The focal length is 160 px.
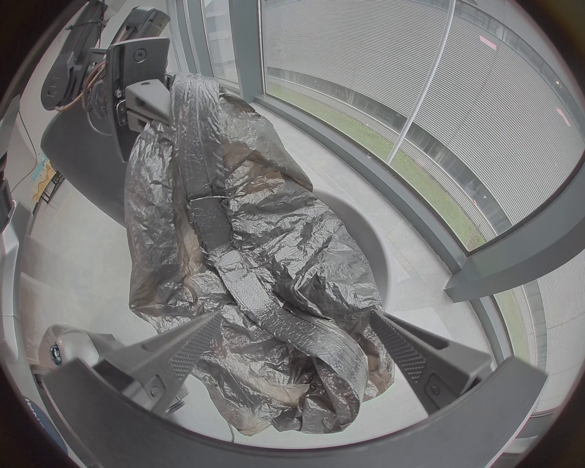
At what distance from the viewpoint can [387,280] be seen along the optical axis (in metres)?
0.153

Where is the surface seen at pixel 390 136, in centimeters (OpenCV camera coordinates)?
(34.3, -34.1, 43.6)

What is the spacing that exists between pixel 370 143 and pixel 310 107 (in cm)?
36.2

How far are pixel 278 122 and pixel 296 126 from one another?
105mm

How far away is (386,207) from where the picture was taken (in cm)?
48.1

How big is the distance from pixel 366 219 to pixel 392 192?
1.305ft

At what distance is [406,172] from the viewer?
18.03 inches

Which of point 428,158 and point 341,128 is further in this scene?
point 341,128

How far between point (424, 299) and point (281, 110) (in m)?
1.018

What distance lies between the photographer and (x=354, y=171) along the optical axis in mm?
551

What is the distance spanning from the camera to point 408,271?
1.268ft

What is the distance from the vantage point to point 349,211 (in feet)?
0.648

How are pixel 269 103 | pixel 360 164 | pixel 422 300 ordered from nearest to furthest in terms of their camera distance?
pixel 422 300 < pixel 360 164 < pixel 269 103

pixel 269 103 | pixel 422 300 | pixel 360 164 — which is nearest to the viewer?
pixel 422 300

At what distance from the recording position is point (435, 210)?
1.367ft

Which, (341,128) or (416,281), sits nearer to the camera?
(416,281)

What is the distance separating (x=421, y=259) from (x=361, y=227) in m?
0.384

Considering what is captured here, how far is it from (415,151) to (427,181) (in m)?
0.108

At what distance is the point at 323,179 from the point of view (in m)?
0.528

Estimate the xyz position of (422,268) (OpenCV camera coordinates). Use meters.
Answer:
(0.397, 0.101, 0.389)

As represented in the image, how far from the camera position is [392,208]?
47.9 centimetres

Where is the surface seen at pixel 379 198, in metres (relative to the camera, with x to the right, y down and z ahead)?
(0.305, -0.128, 0.497)
